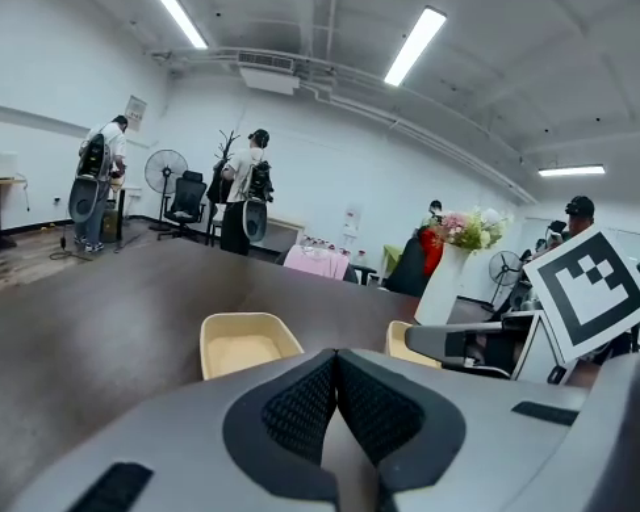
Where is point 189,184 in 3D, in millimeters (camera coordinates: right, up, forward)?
(-2094, 1137, 2787)

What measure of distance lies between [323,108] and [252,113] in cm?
125.5

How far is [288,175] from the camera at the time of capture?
319.8 cm

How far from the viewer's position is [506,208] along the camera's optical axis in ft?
11.207

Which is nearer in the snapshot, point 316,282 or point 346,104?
point 316,282

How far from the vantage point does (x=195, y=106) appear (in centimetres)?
285.0

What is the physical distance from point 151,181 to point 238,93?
217.4cm

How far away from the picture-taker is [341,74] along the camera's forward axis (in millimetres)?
2398

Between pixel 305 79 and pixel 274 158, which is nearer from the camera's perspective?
pixel 305 79

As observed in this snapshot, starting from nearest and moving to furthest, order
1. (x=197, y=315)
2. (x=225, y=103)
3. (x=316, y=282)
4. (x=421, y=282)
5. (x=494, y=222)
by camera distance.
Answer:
(x=197, y=315), (x=494, y=222), (x=316, y=282), (x=421, y=282), (x=225, y=103)

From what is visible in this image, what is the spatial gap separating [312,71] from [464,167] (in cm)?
334.4

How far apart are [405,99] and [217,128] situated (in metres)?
3.356

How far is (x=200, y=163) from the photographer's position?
3070mm

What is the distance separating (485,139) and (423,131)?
5.933 feet

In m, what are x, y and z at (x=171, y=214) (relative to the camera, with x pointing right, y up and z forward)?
(-2.137, 0.585, 2.474)

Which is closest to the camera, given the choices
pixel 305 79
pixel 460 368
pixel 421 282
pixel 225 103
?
pixel 460 368

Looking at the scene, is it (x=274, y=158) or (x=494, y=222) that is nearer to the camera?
(x=494, y=222)

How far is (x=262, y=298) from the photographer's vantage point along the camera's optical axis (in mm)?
440

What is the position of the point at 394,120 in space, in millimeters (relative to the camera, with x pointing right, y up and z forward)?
(1131, 2102, 2567)

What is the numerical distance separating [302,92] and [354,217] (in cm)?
241.4

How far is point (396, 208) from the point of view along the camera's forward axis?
10.913ft

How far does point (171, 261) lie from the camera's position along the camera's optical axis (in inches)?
18.61

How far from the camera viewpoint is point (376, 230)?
3.371m
